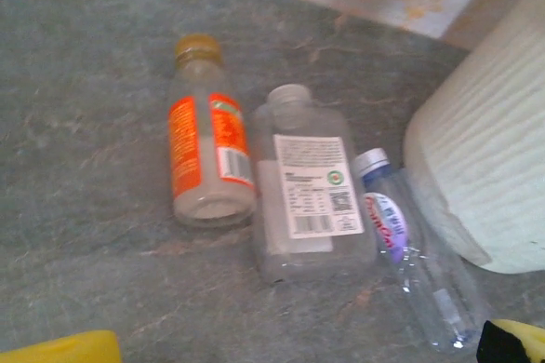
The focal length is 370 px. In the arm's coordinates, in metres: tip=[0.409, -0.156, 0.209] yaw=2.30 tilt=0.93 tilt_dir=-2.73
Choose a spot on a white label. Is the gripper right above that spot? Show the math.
White label: pixel (307, 200)
Spot straight below the gripper: (196, 356)
Gap right in the image ≈ 0.064 m
Gap up in the image ≈ 0.106 m
Image right, in the arm's axes = (cos(yaw), sin(yaw)) = (cos(2.30), sin(2.30)) = (-0.666, 0.746)
Image up, in the arm's axes = (-sin(yaw), cos(yaw)) = (-0.746, -0.666)
Move = gap right × image right + gap up × image up = 0.064 × (-0.666, 0.746) + 0.106 × (-0.746, -0.666) = (-0.122, -0.023) m
New position = tip + move = (0.409, -0.156) + (-0.122, -0.023) = (0.287, -0.179) m
Length of the move = √((-0.122)² + (-0.023)²) = 0.124 m
Lined up (within 0.02 m)? 0.124 ≥ 0.02, so no
